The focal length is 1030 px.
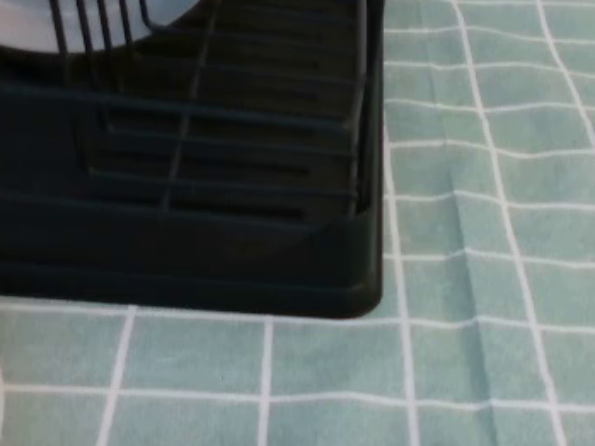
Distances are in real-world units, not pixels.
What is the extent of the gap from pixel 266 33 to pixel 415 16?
0.112 metres

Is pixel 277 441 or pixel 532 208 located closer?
pixel 277 441

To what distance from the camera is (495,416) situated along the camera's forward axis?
0.339 metres

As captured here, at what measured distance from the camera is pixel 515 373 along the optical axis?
35.7 cm

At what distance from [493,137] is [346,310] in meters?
0.157

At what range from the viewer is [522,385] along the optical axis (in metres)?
0.352

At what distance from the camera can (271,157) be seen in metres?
0.434

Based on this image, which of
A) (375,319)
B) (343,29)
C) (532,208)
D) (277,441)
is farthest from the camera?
(343,29)

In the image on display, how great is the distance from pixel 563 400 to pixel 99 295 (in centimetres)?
16.8

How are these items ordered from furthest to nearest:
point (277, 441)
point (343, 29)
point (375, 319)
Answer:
point (343, 29)
point (375, 319)
point (277, 441)

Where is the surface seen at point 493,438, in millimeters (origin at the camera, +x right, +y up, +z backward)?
(64, -71, -331)

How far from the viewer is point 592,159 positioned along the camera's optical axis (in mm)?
482

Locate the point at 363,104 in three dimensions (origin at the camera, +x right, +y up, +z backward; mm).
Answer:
(25, 44, -382)

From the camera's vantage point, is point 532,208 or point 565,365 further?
point 532,208

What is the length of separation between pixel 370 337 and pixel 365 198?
53 millimetres

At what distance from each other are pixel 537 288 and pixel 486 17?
0.810 feet

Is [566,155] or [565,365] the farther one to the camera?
[566,155]

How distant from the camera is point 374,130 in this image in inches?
15.62

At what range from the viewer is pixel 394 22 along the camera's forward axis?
0.586 meters

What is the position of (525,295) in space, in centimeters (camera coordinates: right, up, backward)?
(8.8, -2.8, -39.4)

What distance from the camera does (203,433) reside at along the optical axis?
1.067 ft

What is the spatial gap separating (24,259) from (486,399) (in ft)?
0.555

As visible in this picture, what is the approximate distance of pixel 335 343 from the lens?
0.364 metres
